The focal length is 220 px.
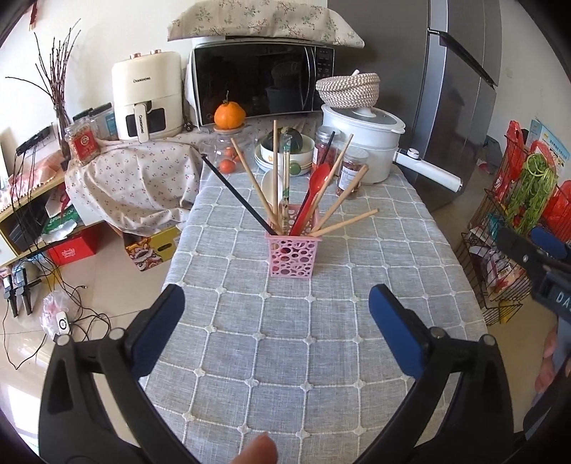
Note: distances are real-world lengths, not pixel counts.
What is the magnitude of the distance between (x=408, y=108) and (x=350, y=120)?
12.84 inches

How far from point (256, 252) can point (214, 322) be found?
151 mm

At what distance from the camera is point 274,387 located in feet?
0.742

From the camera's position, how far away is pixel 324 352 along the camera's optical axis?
262 mm

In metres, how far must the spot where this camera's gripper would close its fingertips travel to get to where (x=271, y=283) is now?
0.229

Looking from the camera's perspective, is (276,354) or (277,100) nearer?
(276,354)

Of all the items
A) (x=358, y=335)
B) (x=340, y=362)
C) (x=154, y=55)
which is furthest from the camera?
(x=154, y=55)

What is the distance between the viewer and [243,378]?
0.234 meters

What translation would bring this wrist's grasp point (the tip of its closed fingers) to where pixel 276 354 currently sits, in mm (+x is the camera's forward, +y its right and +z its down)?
(132, 1, 143)

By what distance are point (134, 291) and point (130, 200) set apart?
0.327 metres

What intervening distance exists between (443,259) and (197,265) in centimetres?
50.5

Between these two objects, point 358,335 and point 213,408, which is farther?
point 358,335

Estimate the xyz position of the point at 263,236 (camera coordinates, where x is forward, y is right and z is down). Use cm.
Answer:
(42.7, -2.4, 2.4)

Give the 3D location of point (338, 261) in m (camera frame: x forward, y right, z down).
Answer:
(0.383, 0.114, 0.067)

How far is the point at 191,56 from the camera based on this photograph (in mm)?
434

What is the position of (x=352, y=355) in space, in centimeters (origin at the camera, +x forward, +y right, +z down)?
(25.5, 10.8, 18.4)

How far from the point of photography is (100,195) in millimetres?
529

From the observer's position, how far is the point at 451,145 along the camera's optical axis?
615 millimetres

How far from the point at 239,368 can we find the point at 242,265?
180mm

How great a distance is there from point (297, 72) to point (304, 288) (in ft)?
2.025

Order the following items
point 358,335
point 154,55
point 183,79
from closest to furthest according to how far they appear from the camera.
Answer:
point 358,335
point 154,55
point 183,79

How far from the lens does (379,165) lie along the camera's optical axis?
0.509 meters

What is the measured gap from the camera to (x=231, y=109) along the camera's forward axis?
0.481 metres

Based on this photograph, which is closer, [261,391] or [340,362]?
[261,391]

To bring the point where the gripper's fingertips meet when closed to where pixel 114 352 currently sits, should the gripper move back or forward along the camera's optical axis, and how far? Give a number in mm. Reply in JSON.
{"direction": "back", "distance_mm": 79}

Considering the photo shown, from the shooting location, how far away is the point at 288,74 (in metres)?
0.562

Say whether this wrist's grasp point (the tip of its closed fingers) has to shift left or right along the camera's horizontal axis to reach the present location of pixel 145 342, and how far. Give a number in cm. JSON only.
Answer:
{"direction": "left", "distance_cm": 5.0}
